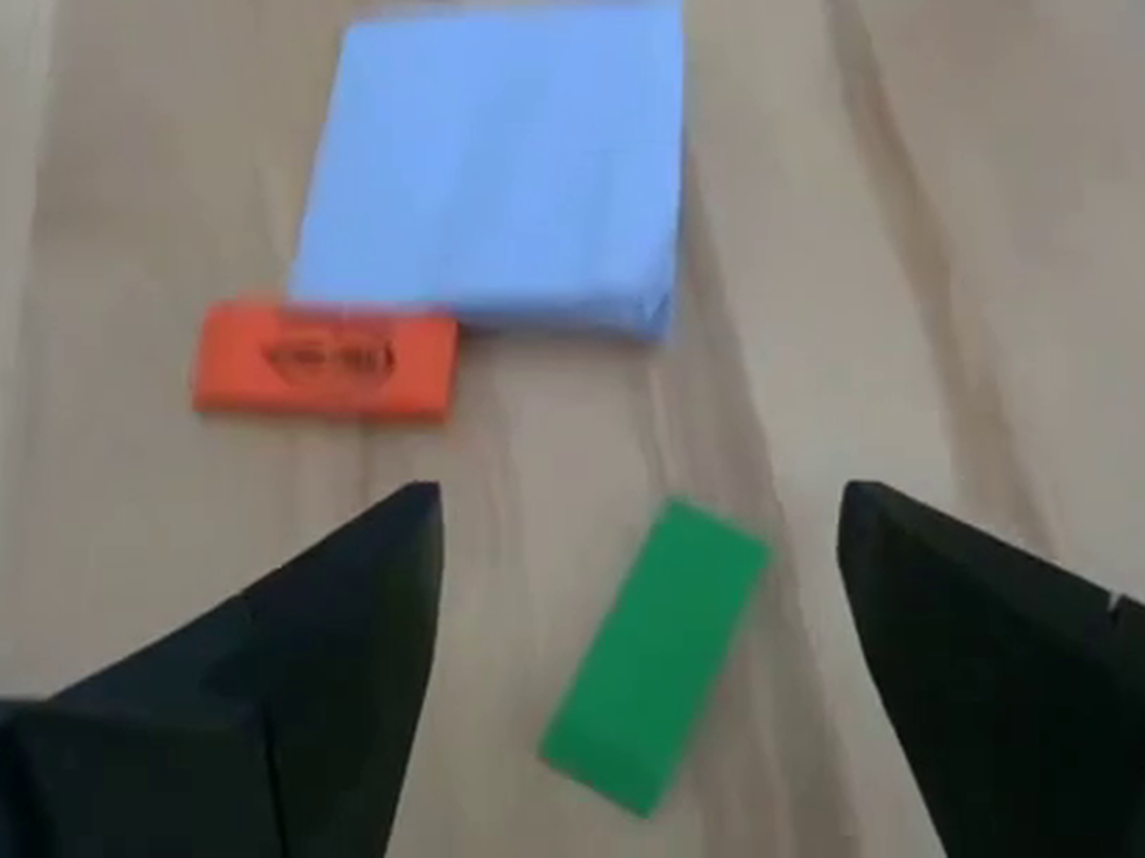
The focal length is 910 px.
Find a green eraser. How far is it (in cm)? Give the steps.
Position in the image: (653, 650)
Edge pixels: (594, 787), (727, 520)
Span in the image = √((727 − 594)² + (787 − 520)²) = 298 px
True span ≈ 4.8 cm
Depth = focal length × true span / span in the image = 910 × 4.8 / 298 = 14.7 cm
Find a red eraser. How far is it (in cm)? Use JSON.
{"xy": [327, 363], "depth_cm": 16.8}
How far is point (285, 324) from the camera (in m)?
0.171
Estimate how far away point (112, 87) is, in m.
0.200
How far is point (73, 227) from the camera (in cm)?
18.5
